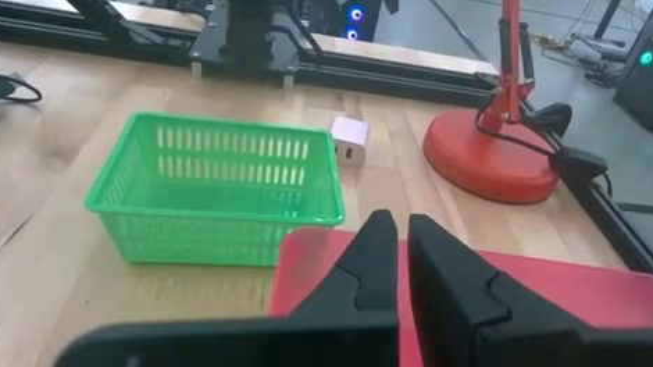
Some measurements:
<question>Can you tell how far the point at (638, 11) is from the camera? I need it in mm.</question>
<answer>The camera is 3461 millimeters from the point at (638, 11).</answer>
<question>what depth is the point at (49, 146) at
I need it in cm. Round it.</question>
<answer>The camera is 39 centimeters from the point at (49, 146).</answer>
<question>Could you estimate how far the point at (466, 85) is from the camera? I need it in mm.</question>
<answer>About 621 millimeters.</answer>
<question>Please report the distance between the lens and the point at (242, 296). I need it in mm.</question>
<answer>Depth: 299 millimeters.</answer>
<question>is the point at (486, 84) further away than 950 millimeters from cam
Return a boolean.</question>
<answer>false</answer>
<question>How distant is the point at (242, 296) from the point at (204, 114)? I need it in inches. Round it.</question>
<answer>That's roughly 9 inches.</answer>
